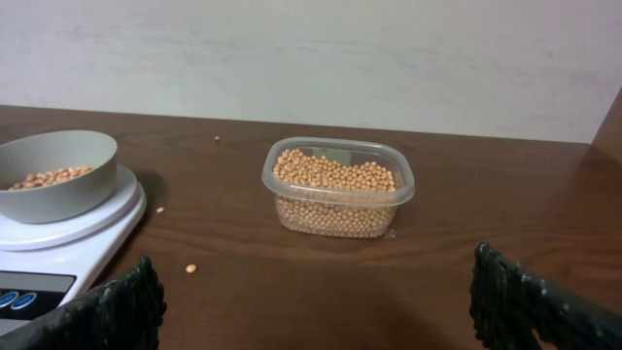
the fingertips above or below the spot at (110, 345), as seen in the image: above
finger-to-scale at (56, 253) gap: 29.2 centimetres
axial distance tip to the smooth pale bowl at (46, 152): 24.3 centimetres
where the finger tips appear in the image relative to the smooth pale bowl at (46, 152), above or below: below
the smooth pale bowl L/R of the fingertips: left
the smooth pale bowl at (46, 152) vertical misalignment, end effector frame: down by 4.8 centimetres
